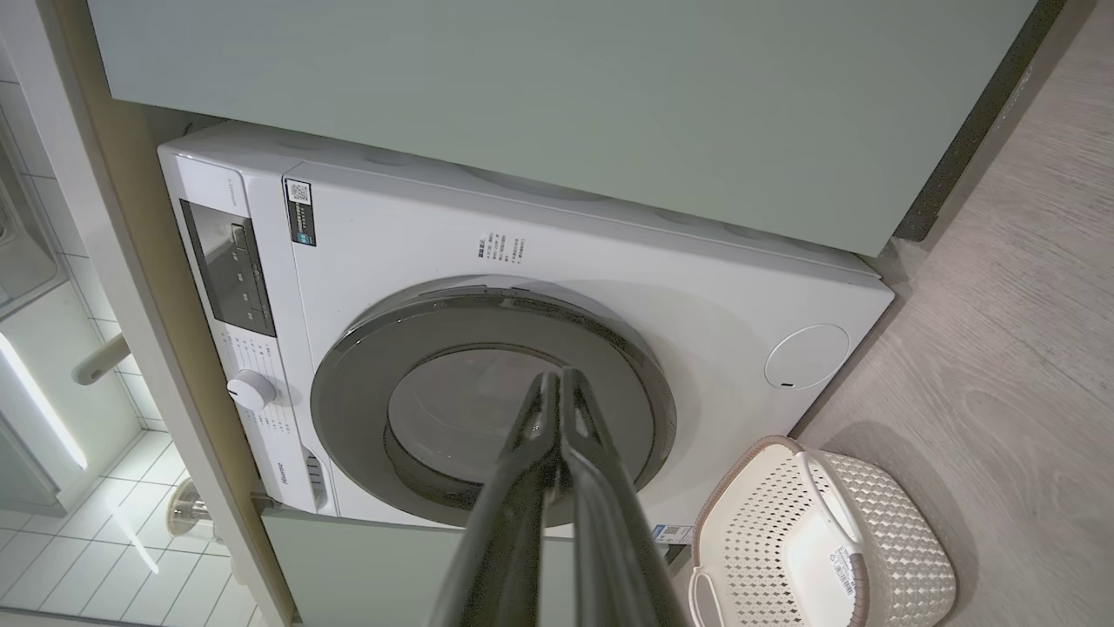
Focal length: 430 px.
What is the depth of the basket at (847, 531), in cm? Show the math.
Real size ≈ 29.8 cm
Edge pixels: (695, 531), (930, 531)
Size in pixels = 930 − 695 = 235 px
Depth = focal length × real size ÷ size in pixels = 430 × 29.8 ÷ 235 = 54.5 cm
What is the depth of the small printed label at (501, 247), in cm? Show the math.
Real size ≈ 4.8 cm
Edge pixels: (478, 243), (524, 251)
Size in pixels = √((524 − 478)² + (251 − 243)²) = 47 px
Depth = focal length × real size ÷ size in pixels = 430 × 4.8 ÷ 47 = 43.9 cm
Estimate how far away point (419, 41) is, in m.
0.347
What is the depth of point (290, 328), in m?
0.520
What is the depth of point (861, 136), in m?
0.407
